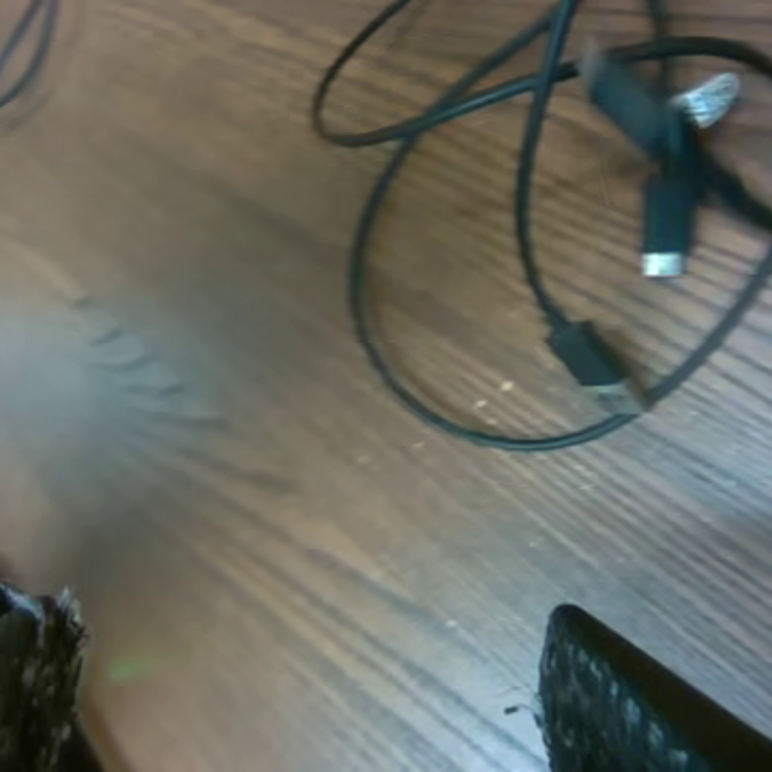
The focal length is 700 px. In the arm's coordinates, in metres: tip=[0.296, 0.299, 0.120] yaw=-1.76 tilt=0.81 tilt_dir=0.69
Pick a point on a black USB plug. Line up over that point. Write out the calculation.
Black USB plug: pixel (577, 346)
Spot straight below the gripper: (610, 526)
Gap right in the image ≈ -0.001 m
Gap up in the image ≈ 0.050 m
Image right, in the arm's axes = (cos(yaw), sin(yaw)) = (cos(-1.76), sin(-1.76)) = (-0.188, -0.982)
Image up, in the arm's axes = (-sin(yaw), cos(yaw)) = (0.982, -0.188)
Move = gap right × image right + gap up × image up = -0.001 × (-0.188, -0.982) + 0.050 × (0.982, -0.188) = (0.049, -0.008) m
New position = tip + move = (0.296, 0.299) + (0.049, -0.008) = (0.345, 0.291) m
Distance to move = √(0.049² + (-0.008)²) = 0.050 m
Lined up before moving (within 0.02 m)? 0.050 ≥ 0.02, so no
